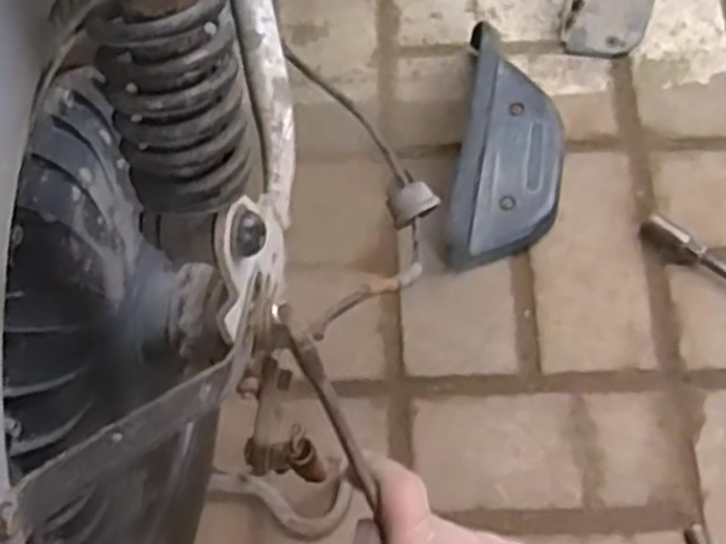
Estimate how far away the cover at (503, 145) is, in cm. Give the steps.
Edges: (492, 26), (455, 269)
True size ≈ 18.5 cm
Size in the image = √((492 - 455)² + (269 - 26)²) = 246 px
Focal length ≈ 850 px
Depth = focal length · true size / size in the image = 850 · 18.5 / 246 = 63.9 cm
